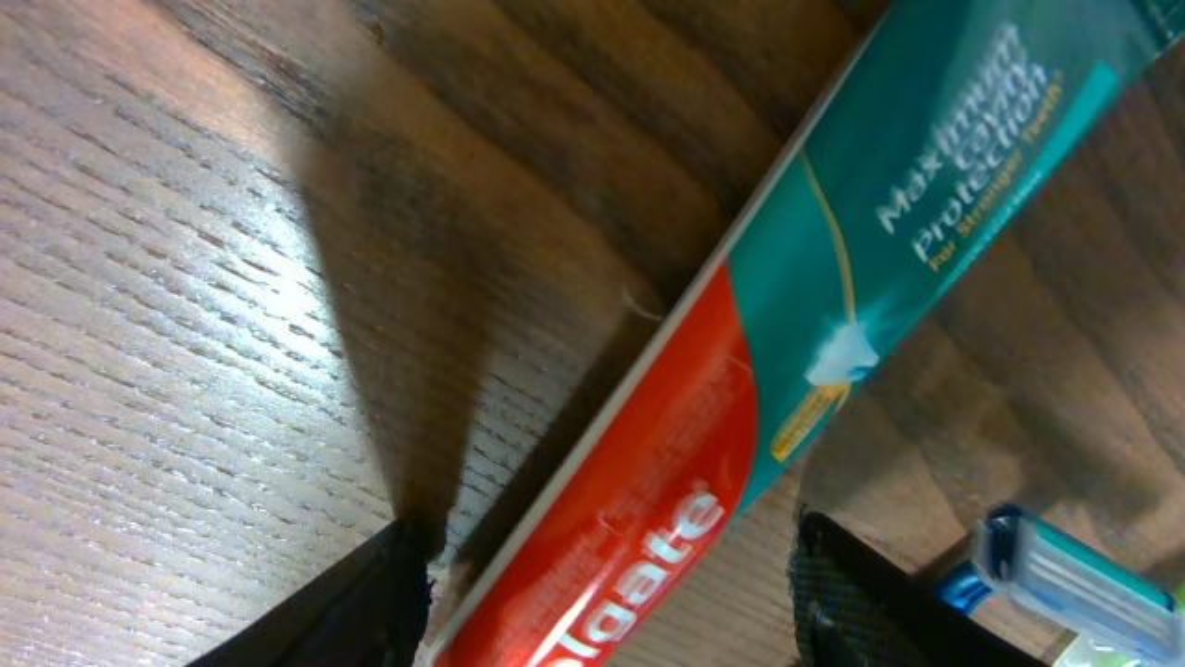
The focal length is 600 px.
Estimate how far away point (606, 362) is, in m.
0.081
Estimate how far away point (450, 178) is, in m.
0.067
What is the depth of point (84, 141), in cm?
6.3
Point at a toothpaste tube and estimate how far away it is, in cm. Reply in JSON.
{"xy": [982, 80], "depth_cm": 5.6}
